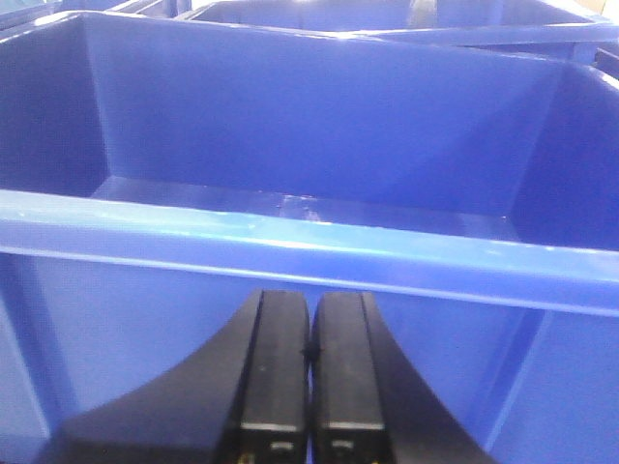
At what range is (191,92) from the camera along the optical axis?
0.468 meters

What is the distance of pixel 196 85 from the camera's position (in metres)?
0.464

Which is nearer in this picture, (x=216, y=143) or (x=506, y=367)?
(x=506, y=367)

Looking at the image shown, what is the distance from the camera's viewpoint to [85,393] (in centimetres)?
23.1

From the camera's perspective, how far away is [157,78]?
0.469m

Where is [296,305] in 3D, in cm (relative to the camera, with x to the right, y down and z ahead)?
(-0.1, 2.3, 11.3)

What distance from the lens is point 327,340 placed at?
9.6 cm

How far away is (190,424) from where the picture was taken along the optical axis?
0.063 metres

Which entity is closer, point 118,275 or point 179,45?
point 118,275

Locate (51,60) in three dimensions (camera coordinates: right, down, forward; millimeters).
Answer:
(-200, -120, 388)

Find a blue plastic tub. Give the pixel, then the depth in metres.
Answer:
(291, 238), 0.150 metres

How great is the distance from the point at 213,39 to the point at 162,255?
1.123 feet

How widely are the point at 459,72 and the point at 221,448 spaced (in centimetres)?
44.5

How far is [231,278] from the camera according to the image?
0.163 m

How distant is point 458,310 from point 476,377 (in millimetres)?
45

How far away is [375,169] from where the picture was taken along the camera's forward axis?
0.483 meters

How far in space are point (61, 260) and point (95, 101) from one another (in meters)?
0.338

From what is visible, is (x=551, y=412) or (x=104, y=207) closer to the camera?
(x=104, y=207)
